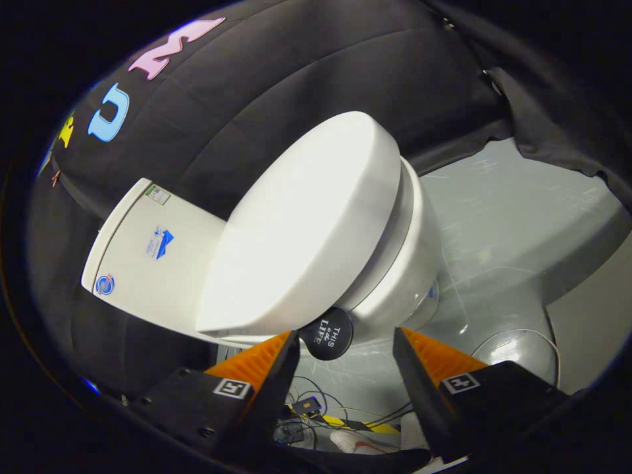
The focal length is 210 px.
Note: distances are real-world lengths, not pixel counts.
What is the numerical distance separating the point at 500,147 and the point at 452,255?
638mm

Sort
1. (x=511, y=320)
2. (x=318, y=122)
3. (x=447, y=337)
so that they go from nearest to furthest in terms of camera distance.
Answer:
(x=511, y=320), (x=447, y=337), (x=318, y=122)

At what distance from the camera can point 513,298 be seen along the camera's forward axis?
0.32 m

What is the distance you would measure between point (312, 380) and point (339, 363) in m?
0.13

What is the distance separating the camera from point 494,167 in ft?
1.83

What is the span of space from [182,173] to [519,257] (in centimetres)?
127.0

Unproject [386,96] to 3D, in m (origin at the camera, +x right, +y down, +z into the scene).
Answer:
(0.219, -0.569, 0.549)

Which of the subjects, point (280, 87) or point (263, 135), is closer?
point (280, 87)

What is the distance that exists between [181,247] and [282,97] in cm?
61.1

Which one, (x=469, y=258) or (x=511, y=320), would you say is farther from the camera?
(x=469, y=258)

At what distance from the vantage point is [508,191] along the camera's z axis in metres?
0.47

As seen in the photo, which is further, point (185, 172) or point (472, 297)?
point (185, 172)

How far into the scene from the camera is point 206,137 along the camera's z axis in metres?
0.65

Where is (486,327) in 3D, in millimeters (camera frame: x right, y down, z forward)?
(403, 256, 339)

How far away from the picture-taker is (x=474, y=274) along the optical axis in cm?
45.2

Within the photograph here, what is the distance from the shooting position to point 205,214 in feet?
1.84

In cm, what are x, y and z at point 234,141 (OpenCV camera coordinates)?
(-32.4, -40.8, 68.4)

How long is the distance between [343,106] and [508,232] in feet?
2.33

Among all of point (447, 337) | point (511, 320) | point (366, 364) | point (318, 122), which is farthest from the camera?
point (318, 122)

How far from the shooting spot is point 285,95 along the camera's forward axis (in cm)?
55.3

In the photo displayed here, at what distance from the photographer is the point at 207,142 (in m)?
0.67

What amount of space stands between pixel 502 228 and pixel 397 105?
599mm

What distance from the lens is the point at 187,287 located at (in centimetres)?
42.5
